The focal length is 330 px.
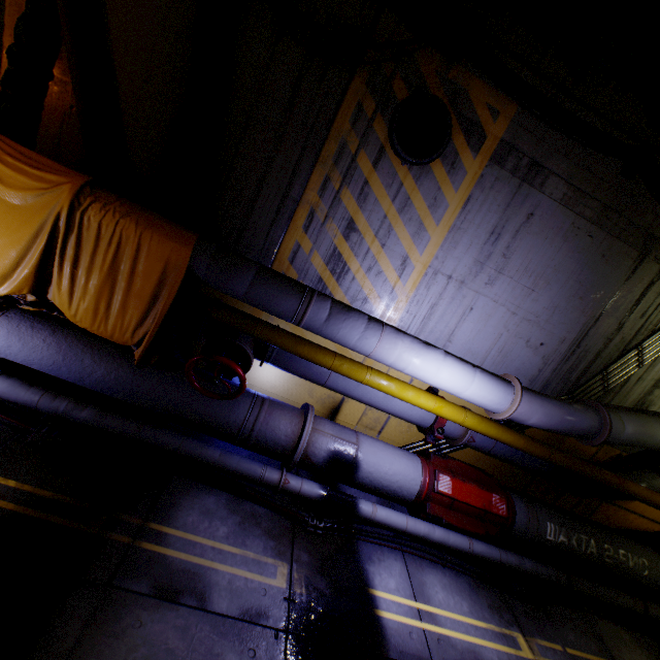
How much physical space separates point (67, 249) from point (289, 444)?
3.31 metres

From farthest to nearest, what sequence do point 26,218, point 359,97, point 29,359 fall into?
point 359,97, point 29,359, point 26,218

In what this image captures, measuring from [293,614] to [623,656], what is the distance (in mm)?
4712

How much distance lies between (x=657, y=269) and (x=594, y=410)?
2546 mm

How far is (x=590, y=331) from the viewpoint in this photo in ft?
17.6

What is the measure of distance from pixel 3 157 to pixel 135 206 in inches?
46.7

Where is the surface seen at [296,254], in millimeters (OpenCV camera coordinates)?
(-484, -1095, 4766)

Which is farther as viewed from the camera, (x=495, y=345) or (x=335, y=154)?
(x=495, y=345)

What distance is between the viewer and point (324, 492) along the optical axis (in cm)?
408

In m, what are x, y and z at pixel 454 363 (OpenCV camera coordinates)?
(1.56, 0.42, 4.15)

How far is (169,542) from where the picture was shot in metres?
3.04

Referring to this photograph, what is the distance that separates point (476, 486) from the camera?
486 cm

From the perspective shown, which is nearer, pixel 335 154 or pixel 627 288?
pixel 335 154

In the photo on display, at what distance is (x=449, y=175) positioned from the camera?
14.9 ft

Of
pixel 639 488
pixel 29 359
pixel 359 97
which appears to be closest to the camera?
pixel 29 359

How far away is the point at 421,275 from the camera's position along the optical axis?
16.3ft

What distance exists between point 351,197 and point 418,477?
4.03 m

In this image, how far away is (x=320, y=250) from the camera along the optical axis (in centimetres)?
477

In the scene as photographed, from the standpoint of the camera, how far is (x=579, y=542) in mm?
5148

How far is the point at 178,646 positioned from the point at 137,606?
0.43m

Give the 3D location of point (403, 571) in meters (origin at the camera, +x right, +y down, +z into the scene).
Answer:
(0.88, 2.89, 3.94)

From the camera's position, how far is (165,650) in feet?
7.79

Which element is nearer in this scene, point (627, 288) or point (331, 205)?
point (331, 205)
